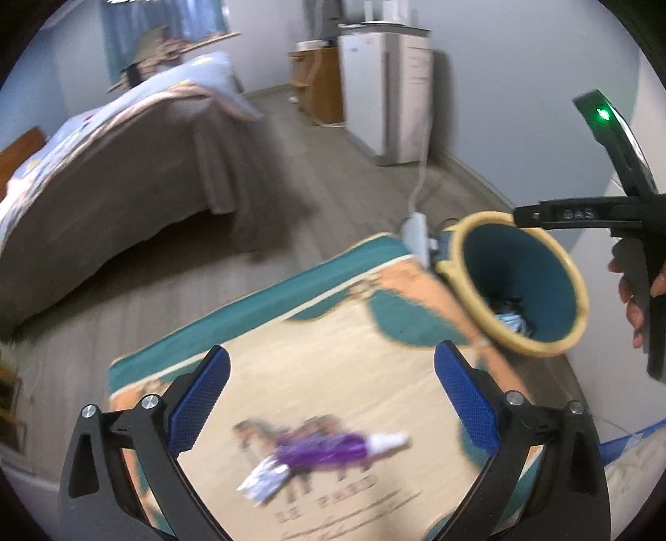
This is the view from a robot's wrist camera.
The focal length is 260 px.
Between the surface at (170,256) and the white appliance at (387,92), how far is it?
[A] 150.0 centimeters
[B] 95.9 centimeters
B
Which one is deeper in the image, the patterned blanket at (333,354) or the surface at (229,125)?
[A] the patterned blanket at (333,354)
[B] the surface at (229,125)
B
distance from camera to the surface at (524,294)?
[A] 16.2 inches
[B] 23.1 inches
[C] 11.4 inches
A
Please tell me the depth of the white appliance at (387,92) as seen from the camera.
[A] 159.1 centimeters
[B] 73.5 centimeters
B
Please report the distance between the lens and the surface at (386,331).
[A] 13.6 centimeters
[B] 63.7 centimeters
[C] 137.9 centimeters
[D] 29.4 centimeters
D
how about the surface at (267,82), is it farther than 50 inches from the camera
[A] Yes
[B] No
A
